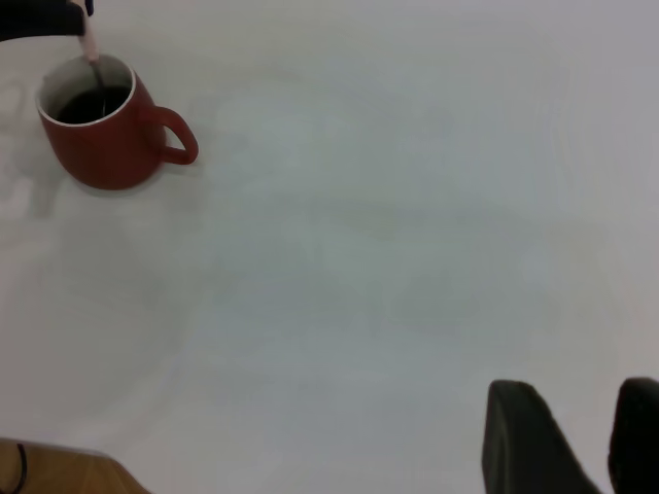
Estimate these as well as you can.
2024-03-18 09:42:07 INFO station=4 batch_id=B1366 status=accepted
Input: Please report the distance between the lens and the surface at (x=115, y=371). Round it.
Output: 19 inches
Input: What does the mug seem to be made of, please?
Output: Ceramic, by the look of it
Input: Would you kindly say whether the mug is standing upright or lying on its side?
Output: Standing upright
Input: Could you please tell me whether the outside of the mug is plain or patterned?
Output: Plain, with no pattern
Input: Who is nearer to the camera, the cup @ (x=103, y=140) or the surface at (x=526, y=22)?
Output: The cup @ (x=103, y=140)
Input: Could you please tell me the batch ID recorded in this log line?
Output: B1366
